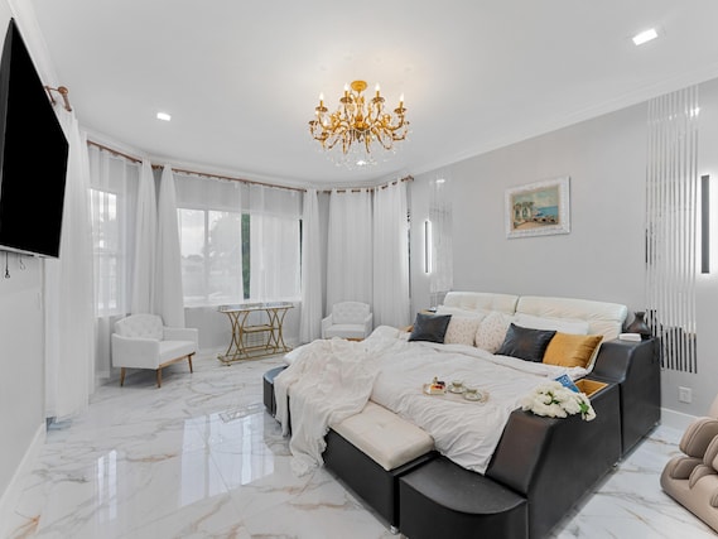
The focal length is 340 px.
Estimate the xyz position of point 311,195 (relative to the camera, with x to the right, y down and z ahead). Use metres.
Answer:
(-0.83, -1.29, 5.97)

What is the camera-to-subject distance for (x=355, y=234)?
5945 millimetres

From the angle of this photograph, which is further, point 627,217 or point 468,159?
point 468,159

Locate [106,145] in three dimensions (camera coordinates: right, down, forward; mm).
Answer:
(-2927, -1434, 3949)

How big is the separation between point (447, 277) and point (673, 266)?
2.35 m

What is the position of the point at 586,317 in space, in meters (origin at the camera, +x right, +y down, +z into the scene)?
(2.08, 0.44, 3.20)

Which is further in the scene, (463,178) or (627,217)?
(463,178)

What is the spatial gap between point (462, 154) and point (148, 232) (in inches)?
166

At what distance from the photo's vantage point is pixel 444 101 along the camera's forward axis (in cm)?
324

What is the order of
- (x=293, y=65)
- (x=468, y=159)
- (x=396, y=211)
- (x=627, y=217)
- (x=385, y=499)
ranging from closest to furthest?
(x=385, y=499)
(x=293, y=65)
(x=627, y=217)
(x=468, y=159)
(x=396, y=211)

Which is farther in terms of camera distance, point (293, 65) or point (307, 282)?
point (307, 282)

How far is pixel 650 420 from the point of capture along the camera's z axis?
275cm

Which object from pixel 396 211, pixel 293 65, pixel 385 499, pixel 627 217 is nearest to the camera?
pixel 385 499

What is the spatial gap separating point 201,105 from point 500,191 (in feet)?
11.0

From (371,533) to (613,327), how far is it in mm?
2583

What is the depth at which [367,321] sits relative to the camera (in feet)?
17.9

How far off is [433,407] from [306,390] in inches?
38.6

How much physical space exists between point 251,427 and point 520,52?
3616 mm

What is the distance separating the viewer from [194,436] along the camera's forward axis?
9.15 feet

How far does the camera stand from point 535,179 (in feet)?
12.5

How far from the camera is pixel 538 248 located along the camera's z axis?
3.80 metres

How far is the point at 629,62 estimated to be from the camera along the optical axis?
8.70 feet

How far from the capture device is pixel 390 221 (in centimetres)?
552
